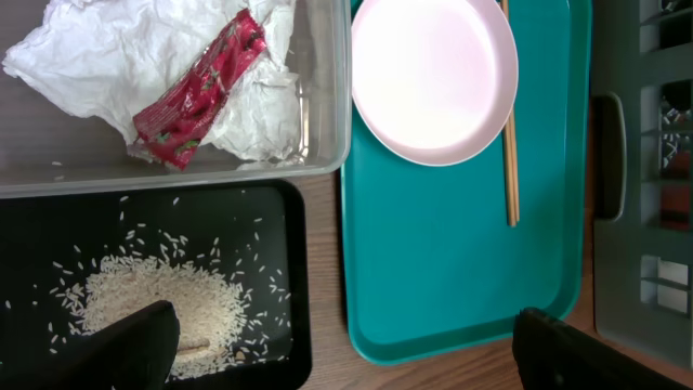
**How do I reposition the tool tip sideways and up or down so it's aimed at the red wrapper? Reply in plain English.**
Shift 11.8 cm left and 1.2 cm up.

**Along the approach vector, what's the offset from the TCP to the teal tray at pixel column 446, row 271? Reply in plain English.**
24.0 cm ahead.

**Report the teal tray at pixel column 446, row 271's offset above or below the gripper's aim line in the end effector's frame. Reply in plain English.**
Move the gripper 17.2 cm down.

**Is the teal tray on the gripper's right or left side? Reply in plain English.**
Right!

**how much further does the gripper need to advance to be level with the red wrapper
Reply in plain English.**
It's 16.6 cm.

